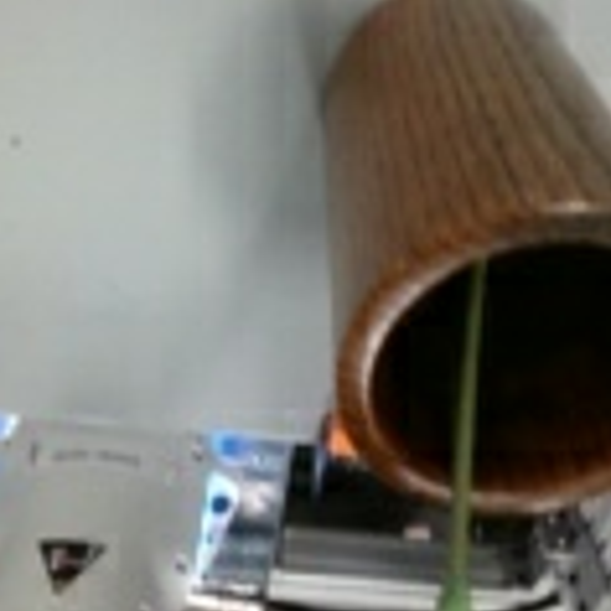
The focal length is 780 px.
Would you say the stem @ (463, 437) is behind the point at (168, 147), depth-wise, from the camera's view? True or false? false
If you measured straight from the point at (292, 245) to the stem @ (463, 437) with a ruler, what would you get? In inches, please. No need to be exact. Approximately 6 inches.
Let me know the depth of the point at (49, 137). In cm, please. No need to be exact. Roughly 31 centimetres from the viewpoint.
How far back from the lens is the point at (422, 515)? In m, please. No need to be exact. Approximately 0.70 metres.
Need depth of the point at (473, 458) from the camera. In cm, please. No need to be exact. Roughly 21 centimetres.
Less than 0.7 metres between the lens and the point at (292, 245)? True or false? true
